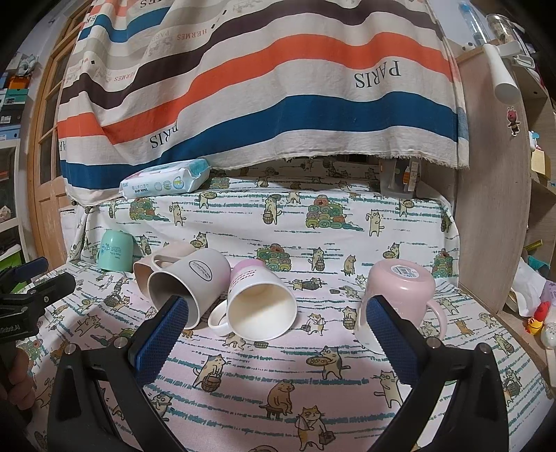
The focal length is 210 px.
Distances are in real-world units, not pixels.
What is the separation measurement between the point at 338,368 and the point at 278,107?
0.40 m

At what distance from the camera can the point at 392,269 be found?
21.0cm

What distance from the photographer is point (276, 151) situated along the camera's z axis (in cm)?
37.2

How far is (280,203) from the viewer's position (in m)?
0.39

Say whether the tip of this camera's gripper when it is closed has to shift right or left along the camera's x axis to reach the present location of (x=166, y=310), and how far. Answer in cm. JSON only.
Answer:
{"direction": "left", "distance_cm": 5.5}

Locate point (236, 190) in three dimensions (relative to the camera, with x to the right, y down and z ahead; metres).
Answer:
(-0.085, -0.090, 0.425)

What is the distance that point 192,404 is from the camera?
135 millimetres

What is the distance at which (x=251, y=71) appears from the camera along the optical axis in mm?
336

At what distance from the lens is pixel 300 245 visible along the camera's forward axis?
0.41m

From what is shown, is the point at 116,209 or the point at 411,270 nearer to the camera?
the point at 411,270

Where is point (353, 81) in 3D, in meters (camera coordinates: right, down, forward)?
(0.152, -0.308, 0.329)

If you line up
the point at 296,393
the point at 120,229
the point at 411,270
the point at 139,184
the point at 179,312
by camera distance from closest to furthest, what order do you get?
the point at 179,312 < the point at 296,393 < the point at 411,270 < the point at 139,184 < the point at 120,229

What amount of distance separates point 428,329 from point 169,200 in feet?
1.69

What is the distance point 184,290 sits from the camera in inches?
11.70

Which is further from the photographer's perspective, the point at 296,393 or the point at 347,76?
the point at 347,76

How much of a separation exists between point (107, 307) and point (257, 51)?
0.55m

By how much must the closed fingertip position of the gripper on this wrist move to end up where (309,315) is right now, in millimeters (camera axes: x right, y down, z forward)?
(42, 76, 152)

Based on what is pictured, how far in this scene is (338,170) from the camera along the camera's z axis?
20.33 inches

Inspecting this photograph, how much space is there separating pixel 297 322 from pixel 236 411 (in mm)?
150

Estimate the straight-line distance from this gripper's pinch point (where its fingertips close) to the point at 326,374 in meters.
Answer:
0.12

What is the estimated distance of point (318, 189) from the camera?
436mm

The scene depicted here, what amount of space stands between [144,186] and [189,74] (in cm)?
30.7

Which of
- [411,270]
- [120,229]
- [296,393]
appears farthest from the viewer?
[120,229]

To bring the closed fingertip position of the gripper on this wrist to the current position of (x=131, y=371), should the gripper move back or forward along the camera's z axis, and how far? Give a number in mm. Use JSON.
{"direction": "back", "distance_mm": 80}

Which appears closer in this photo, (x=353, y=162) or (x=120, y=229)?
(x=120, y=229)

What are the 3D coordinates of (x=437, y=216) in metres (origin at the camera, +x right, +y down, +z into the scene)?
(0.346, -0.038, 0.369)

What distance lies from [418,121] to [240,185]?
0.39 m
